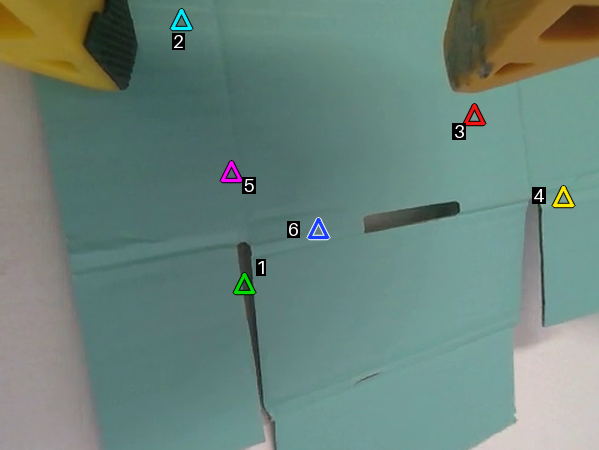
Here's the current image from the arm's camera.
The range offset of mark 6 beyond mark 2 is 2.2 centimetres.
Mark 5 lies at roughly 11.2 centimetres from the camera.
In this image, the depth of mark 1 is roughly 11.6 centimetres.
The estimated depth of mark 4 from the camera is 18.2 centimetres.
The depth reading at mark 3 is 15.5 centimetres.
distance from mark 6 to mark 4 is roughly 11.3 centimetres
